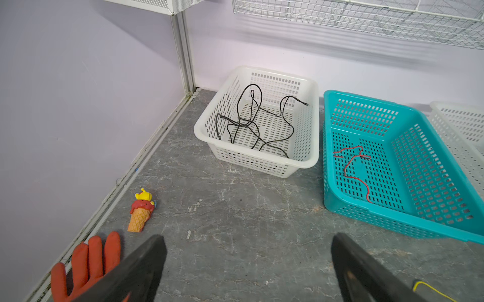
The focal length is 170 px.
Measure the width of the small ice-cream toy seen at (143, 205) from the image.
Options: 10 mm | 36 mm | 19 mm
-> 36 mm
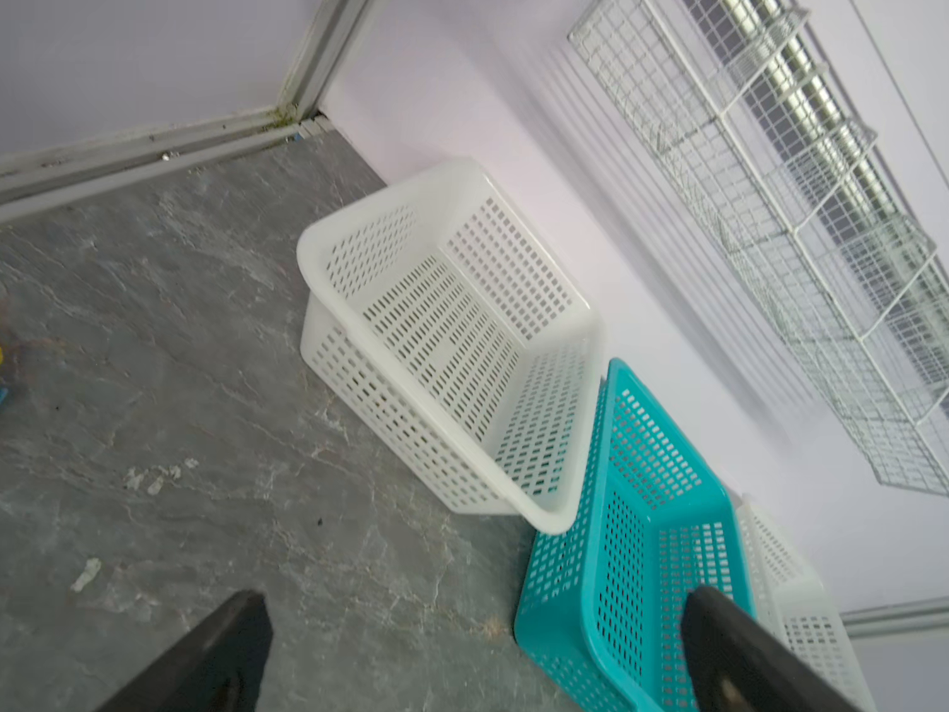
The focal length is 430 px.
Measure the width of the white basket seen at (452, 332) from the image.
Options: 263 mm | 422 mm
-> 263 mm
